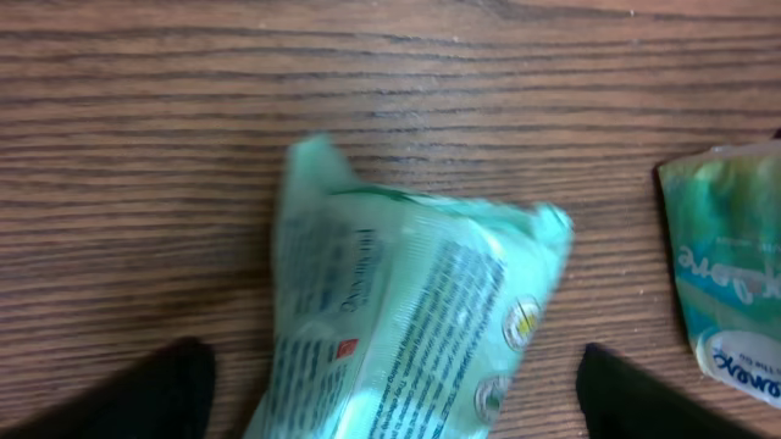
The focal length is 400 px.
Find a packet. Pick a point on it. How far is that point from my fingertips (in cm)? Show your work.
Where the fingertips would meet: at (388, 360), depth ≈ 9.5 cm
Packet: at (416, 273), depth ≈ 9.5 cm
Forward = object depth − fingertip depth = 9.5 − 9.5 = 0.0 cm
Right of the fingertips ≈ 0.7 cm
Down from the fingertips ≈ -2.1 cm
Straight-line distance = √(forward² + right² + down²) = √(0.0² + 0.7² + (-2.1)²) = 2.2 cm
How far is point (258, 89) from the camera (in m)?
0.114
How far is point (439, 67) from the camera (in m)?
0.119
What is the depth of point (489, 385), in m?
0.102
